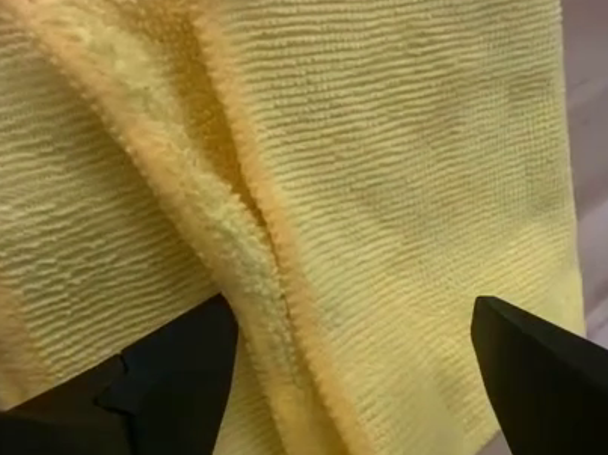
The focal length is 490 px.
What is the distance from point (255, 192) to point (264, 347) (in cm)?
3.6

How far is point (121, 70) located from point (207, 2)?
0.023 m

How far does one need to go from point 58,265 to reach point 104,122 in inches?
1.20

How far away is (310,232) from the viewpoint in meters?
0.118

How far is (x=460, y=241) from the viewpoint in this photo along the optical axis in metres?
0.146

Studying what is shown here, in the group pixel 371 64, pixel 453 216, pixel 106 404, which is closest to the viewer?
pixel 106 404

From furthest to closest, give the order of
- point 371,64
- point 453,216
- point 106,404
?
point 453,216 → point 371,64 → point 106,404

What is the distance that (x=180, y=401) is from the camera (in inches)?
2.88

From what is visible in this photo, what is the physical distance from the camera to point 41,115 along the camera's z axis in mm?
96

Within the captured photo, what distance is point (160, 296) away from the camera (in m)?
0.111

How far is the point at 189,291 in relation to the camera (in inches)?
4.48

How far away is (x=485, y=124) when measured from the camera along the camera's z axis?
143 millimetres

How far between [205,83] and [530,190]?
109 millimetres

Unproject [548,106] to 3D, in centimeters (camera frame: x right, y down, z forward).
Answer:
(7.8, -3.9, 15.4)

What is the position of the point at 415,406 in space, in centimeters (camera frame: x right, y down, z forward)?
(3.1, 4.9, 13.3)

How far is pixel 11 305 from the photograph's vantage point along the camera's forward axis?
96 mm

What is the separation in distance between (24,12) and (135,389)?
0.237ft

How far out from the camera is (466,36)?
0.134 metres

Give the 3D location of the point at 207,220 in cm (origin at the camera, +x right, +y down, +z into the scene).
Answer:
(-2.0, -0.1, 10.4)

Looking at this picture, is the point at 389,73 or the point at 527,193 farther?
the point at 527,193

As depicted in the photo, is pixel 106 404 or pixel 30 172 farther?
pixel 30 172

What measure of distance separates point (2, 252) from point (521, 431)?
0.333 ft

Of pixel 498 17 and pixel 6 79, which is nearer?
pixel 6 79
